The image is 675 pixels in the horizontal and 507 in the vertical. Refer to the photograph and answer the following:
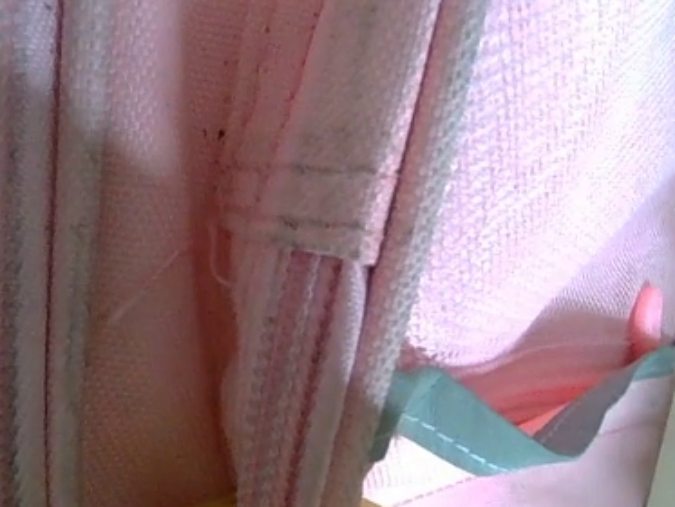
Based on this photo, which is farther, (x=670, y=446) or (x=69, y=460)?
(x=670, y=446)

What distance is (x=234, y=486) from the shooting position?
0.295ft

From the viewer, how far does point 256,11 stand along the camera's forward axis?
0.080m

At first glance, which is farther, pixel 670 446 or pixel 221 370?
pixel 670 446

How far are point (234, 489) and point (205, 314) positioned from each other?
24 millimetres

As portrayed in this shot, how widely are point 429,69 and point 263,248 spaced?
0.023 meters

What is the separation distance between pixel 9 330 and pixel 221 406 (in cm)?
2.7

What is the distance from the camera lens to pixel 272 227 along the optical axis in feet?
0.235

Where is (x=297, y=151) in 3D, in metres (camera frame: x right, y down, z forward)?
(-0.004, -0.010, 0.071)

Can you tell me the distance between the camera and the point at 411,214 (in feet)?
0.222

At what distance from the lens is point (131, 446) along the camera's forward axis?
7.9cm

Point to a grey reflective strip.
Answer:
[484, 439]

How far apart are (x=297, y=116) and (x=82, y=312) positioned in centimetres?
3.0

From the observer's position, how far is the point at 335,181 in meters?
0.068

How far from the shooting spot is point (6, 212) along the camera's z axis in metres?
0.067

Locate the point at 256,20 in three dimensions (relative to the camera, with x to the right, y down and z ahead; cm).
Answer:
(-0.9, -2.6, 8.0)

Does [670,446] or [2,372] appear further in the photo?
[670,446]

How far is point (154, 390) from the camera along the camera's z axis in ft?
0.262
